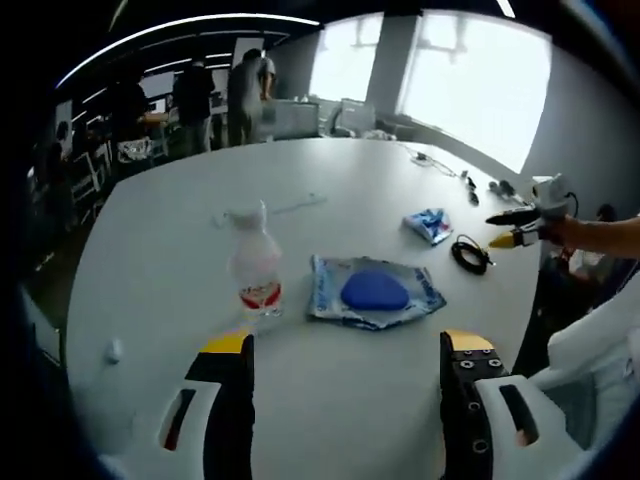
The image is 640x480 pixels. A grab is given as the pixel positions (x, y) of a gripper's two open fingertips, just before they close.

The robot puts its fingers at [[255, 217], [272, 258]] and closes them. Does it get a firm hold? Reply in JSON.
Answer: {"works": true}

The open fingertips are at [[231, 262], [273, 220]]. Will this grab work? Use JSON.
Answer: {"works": true}

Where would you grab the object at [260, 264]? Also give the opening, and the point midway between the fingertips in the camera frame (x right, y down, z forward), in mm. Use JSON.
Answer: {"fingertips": [[214, 236], [288, 246]], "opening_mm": 72, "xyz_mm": [-80, -5, 174]}

